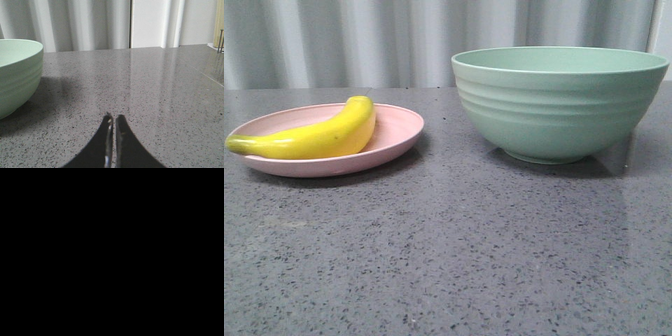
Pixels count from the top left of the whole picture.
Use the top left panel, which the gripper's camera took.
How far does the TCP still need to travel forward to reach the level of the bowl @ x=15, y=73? The bowl @ x=15, y=73 is 10.9 centimeters ahead.
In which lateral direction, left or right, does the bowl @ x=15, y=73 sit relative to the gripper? That's left.
